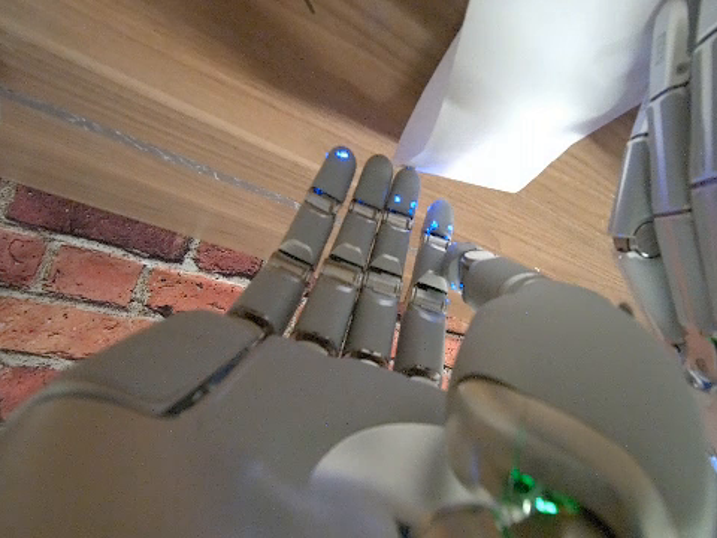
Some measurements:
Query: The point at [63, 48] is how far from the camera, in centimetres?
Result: Around 19.7 centimetres.
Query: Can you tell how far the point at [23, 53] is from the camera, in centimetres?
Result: Around 21.1 centimetres.
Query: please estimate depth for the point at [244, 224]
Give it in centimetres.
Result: Around 40.6 centimetres.
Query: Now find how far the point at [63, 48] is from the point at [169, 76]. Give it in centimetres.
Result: Around 5.2 centimetres.
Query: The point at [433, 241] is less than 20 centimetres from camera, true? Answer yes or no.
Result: Yes.
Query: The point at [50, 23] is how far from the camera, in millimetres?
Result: Around 181 millimetres.
